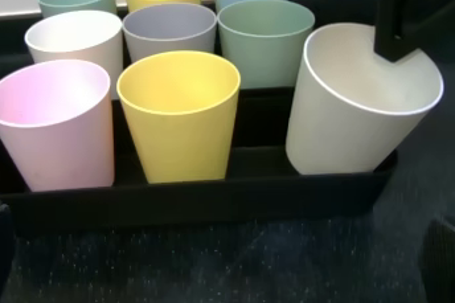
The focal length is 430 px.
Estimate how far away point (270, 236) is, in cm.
26.7
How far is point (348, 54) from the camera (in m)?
0.265
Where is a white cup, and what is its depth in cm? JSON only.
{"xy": [357, 77], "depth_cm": 26.8}
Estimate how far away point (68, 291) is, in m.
0.241
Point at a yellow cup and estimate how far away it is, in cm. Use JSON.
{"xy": [179, 86], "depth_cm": 29.4}
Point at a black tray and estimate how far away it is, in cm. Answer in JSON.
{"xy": [263, 192], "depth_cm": 25.5}
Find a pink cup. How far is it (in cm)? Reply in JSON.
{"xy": [46, 103], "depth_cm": 28.9}
